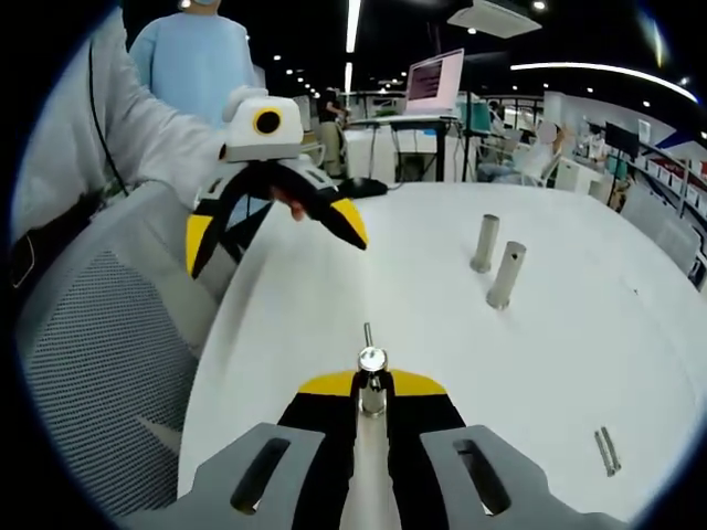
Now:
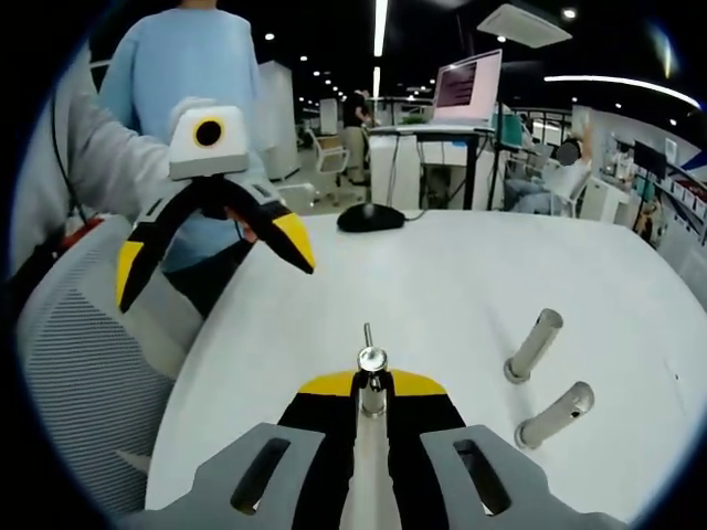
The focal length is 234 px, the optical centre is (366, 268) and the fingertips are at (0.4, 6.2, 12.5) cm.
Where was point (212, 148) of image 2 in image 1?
[271, 136]
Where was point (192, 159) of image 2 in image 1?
[250, 144]
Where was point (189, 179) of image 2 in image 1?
[245, 162]
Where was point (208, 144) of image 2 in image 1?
[267, 131]
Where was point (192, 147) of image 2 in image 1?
[252, 133]
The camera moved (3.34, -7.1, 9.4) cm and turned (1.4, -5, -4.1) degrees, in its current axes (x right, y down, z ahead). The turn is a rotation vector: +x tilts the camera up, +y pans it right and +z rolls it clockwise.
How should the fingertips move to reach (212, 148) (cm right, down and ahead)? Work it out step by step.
Match in image 1: (271, 136)
Lens distortion: too large to triangulate
Depth by eye ≈ 14.5 cm
Right of the camera ≈ -12.9 cm
Down from the camera ≈ -10.1 cm
From the fingertips = (right, down, depth) − fingertips = (-12.9, -10.1, 14.5) − (0.4, 6.2, 12.5) = (-13.3, -16.3, 2.0) cm
If I closed now, would that point be between the fingertips? no
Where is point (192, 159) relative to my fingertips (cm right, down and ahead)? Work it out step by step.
Match in image 1: (250, 144)
Lens distortion: too large to triangulate
Depth by eye ≈ 14.0 cm
Right of the camera ≈ -14.6 cm
Down from the camera ≈ -9.2 cm
From the fingertips = (right, down, depth) − fingertips = (-14.6, -9.2, 14.0) − (0.4, 6.2, 12.5) = (-15.0, -15.4, 1.5) cm
If I closed now, would that point be between the fingertips? no
